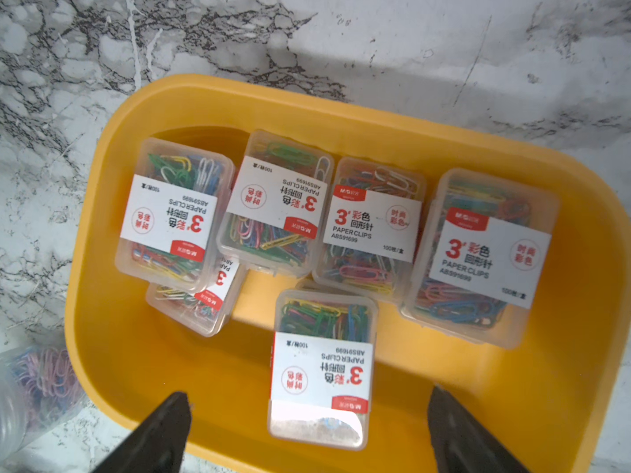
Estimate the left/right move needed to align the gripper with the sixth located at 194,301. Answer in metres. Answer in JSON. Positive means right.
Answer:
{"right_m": -0.071}
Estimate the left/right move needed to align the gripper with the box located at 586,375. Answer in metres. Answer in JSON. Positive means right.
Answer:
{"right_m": 0.120}
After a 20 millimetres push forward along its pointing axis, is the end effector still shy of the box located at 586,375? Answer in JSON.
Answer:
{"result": true}
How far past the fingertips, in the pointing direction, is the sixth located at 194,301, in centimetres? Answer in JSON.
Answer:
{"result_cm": 8.3}
